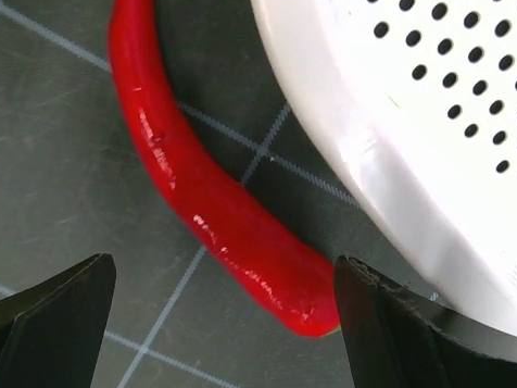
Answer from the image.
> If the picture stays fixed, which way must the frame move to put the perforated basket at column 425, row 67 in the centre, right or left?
right
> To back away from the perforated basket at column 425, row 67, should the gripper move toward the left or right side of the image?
left
